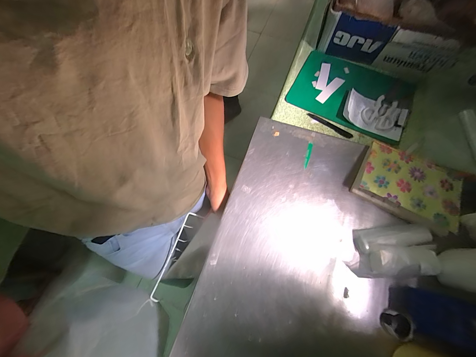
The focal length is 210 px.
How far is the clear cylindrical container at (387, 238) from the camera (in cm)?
42.4
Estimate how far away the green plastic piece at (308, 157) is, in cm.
51.0
